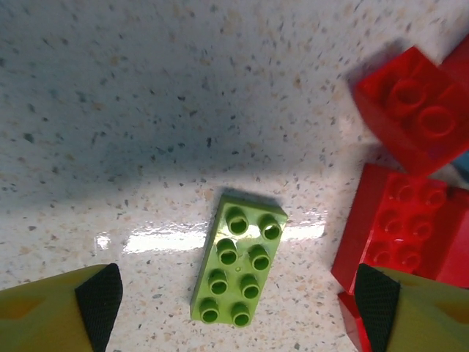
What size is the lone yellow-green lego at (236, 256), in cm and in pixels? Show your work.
Physical span ≈ 6.2 cm
Edges: (214, 323), (256, 201)
Span in pixels = sqrt((256 - 214)^2 + (323 - 201)^2) = 129 px
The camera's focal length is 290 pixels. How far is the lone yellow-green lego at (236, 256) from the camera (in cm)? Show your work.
Depth = focal length * physical span / span in pixels = 290 * 6.2 / 129 = 13.9 cm
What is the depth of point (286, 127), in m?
0.131
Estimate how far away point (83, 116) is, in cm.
11.6
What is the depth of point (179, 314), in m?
0.148
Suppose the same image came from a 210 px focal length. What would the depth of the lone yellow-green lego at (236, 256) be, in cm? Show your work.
Depth = focal length * physical span / span in pixels = 210 * 6.2 / 129 = 10.1 cm
